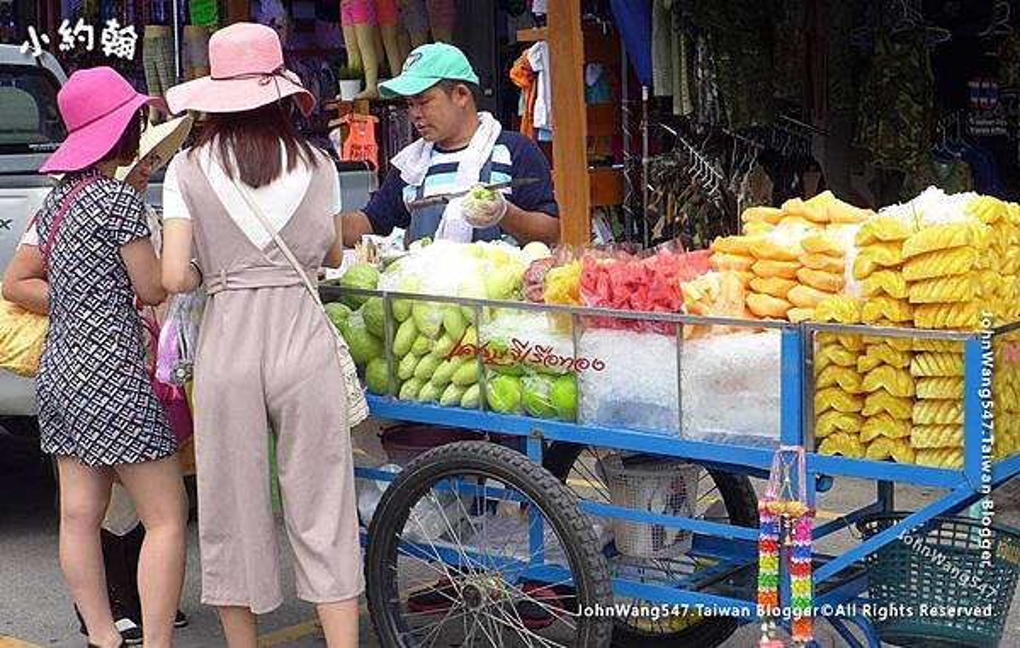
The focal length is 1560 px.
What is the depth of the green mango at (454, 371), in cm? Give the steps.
Edge pixels: (429, 380), (477, 375)
Physical span ≈ 13.2 cm
Apparent span = √((477 - 429)² + (380 - 375)²) = 48 px
Depth = focal length × physical span / apparent span = 1560 × 13.2 / 48 = 429.0 cm
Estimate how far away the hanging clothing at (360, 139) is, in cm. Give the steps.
Edge pixels: (375, 117), (375, 170)
Physical span ≈ 34.0 cm
Apparent span = 170 - 117 = 53 px
Depth = focal length × physical span / apparent span = 1560 × 34.0 / 53 = 1000.8 cm
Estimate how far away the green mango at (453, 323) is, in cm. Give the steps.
Edge pixels: (446, 306), (460, 339)
Physical span ≈ 9.8 cm
Apparent span = √((460 - 446)² + (339 - 306)²) = 36 px
Depth = focal length × physical span / apparent span = 1560 × 9.8 / 36 = 424.7 cm
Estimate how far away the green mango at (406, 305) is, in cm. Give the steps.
Edge pixels: (412, 274), (399, 322)
Physical span ≈ 14.1 cm
Apparent span = √((412 - 399)² + (322 - 274)²) = 50 px
Depth = focal length × physical span / apparent span = 1560 × 14.1 / 50 = 439.9 cm
